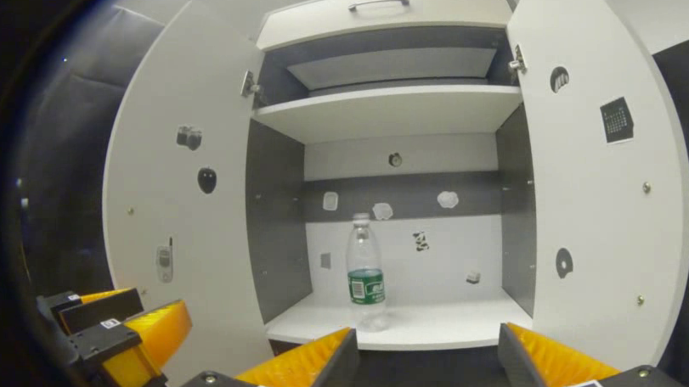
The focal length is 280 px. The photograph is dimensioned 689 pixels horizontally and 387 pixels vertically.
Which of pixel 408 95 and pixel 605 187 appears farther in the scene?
pixel 408 95

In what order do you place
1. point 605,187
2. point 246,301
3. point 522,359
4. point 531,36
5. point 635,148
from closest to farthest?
1. point 522,359
2. point 635,148
3. point 605,187
4. point 531,36
5. point 246,301

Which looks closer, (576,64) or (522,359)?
(522,359)

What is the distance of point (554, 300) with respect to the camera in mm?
263

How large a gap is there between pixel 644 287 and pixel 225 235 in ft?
1.724

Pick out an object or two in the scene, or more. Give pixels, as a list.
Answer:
- clear plastic bottle (365, 272)

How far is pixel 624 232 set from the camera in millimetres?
138

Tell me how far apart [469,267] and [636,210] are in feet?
1.750

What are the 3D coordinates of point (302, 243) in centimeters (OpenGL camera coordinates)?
(-11.5, -14.2, -69.5)

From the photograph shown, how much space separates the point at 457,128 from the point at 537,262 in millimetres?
437

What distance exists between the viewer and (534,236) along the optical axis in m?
0.391

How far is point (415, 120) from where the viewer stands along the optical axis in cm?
59.1

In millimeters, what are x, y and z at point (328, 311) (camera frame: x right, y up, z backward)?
(-49, -286, -542)

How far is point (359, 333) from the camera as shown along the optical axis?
0.419m

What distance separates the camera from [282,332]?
44.9cm

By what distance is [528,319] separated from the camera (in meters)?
0.349

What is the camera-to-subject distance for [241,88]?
1.462 ft

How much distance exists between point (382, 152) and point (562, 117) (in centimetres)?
48.6
